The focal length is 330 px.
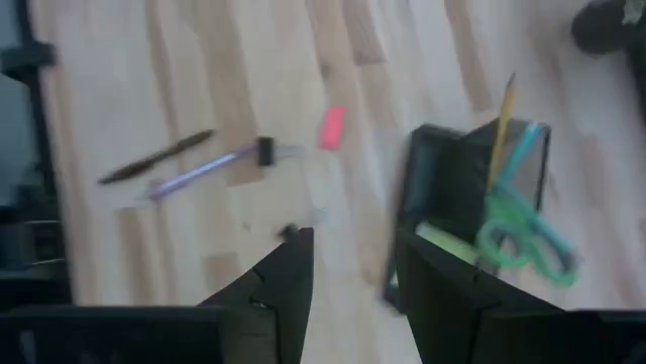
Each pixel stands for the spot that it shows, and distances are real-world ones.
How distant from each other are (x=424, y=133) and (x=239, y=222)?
24.1cm

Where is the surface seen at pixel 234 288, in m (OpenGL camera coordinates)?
(-0.018, -0.021, -0.065)

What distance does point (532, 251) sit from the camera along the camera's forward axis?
25.4 cm

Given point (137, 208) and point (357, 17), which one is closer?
point (137, 208)

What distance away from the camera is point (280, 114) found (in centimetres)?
39.2

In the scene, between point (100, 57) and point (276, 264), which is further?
point (100, 57)

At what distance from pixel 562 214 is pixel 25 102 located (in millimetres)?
659

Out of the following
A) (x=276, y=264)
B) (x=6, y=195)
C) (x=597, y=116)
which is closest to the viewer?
(x=276, y=264)

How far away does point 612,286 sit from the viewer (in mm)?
399

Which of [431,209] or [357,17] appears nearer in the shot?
[431,209]

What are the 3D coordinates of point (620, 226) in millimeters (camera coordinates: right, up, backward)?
(372, -54, -405)

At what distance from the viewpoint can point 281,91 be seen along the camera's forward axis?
1.294 feet

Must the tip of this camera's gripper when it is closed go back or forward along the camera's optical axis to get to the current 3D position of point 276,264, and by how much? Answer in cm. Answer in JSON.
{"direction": "back", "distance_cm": 3.3}

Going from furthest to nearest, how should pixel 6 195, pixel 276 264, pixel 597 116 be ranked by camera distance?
pixel 597 116 > pixel 6 195 > pixel 276 264

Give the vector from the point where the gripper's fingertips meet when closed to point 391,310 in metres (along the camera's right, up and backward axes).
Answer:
(0.068, -0.130, -0.271)

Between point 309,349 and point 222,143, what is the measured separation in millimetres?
258

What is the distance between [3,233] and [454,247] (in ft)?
1.531

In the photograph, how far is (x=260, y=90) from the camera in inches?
15.48

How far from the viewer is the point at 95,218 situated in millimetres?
369

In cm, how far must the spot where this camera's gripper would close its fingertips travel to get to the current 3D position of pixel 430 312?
3.7

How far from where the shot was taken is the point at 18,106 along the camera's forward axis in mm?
376

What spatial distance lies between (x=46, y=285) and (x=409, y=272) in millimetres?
419

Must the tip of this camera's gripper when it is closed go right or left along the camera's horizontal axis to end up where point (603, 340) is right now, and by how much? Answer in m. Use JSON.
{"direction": "right", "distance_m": 0.021}

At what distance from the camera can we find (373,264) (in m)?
0.384

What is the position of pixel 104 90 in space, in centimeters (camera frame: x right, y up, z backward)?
(-25.9, 11.0, -38.2)

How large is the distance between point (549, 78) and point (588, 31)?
0.067 metres

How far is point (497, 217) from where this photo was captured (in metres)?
0.284
